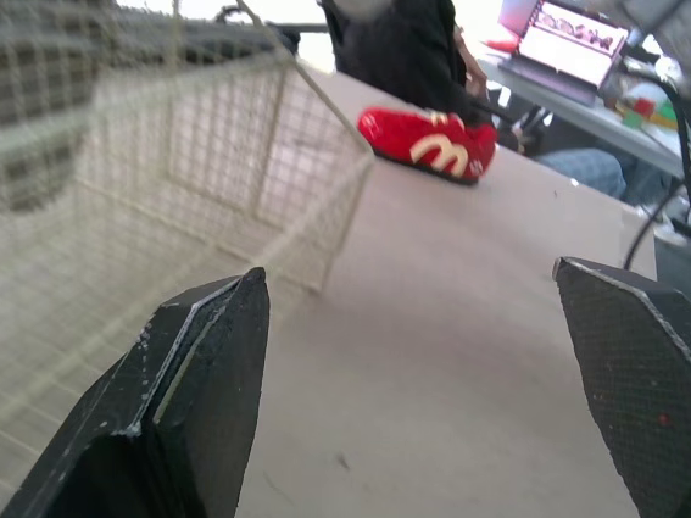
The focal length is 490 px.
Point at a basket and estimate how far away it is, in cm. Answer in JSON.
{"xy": [139, 177], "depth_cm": 36.5}
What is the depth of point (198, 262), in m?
0.319
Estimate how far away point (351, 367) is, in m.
0.281
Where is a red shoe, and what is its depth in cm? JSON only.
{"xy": [435, 144], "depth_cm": 53.7}
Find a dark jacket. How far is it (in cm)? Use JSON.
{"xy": [402, 53], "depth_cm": 85.5}
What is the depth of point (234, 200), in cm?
37.1
